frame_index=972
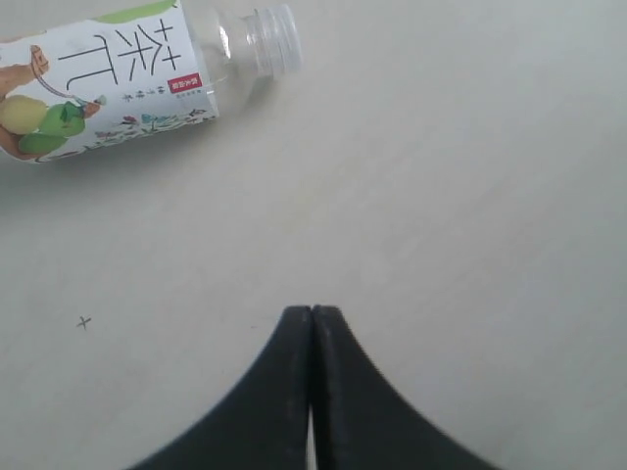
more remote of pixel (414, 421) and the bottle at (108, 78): the bottle at (108, 78)
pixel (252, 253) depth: 12.2 inches
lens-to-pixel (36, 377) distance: 11.8 inches
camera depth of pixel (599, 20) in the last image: 12.8 inches
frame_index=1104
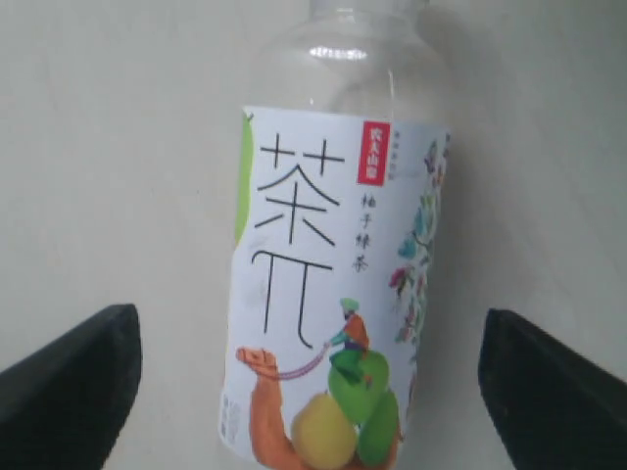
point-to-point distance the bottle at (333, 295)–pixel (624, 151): 4.0 inches
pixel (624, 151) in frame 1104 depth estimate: 6.0 inches
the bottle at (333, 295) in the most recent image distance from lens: 5.3 inches
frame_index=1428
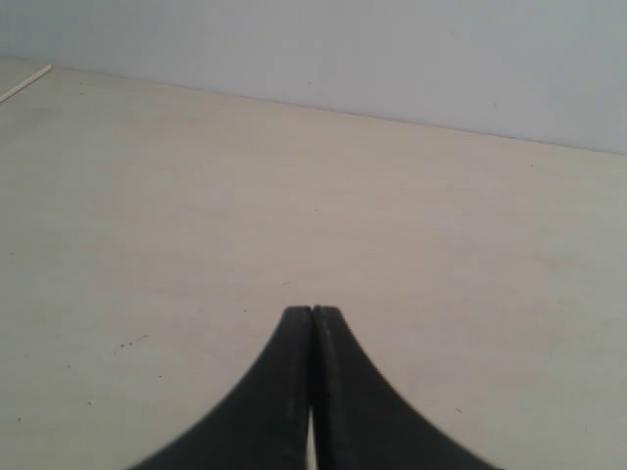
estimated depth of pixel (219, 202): 18.1 inches
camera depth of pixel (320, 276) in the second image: 5.3 inches
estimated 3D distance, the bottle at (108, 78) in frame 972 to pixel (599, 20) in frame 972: 12.2 inches
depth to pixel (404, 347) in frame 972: 12.3 inches
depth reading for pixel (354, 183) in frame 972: 12.4 inches
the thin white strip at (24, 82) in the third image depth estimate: 24.2 inches
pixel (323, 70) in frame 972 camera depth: 12.4 inches
